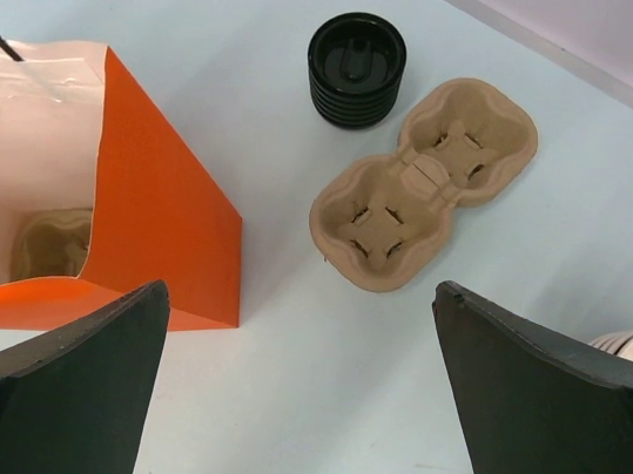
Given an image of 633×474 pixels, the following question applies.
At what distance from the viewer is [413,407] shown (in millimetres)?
401

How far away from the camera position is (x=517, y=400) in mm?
93

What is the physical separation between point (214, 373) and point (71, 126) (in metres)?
0.247

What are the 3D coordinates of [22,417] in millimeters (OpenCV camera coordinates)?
(-47, 29, 72)

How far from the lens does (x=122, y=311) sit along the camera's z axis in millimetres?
112

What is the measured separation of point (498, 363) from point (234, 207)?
0.389m

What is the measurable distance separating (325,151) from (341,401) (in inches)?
9.60

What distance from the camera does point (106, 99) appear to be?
20.5cm

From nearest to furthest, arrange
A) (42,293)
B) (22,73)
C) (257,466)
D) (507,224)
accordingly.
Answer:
(42,293)
(22,73)
(257,466)
(507,224)

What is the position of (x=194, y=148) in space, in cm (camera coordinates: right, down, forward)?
(-13.1, -9.5, 48.8)

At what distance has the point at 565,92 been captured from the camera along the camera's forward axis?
0.474m

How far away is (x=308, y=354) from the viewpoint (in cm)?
42.0

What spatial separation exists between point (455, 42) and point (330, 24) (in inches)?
6.14

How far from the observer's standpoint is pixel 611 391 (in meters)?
0.065

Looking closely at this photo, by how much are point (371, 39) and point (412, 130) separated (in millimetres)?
101

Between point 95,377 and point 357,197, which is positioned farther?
point 357,197

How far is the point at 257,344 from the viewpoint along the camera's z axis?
0.426 meters

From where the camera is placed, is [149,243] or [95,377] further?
[149,243]

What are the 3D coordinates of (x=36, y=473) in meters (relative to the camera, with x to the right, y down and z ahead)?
(-0.047, 0.040, 0.076)

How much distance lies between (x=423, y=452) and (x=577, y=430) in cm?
35.6

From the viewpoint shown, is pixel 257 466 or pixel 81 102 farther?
pixel 257 466

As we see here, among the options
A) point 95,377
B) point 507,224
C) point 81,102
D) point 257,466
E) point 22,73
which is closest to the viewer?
point 95,377

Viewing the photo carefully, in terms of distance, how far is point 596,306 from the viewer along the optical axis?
1.353 feet
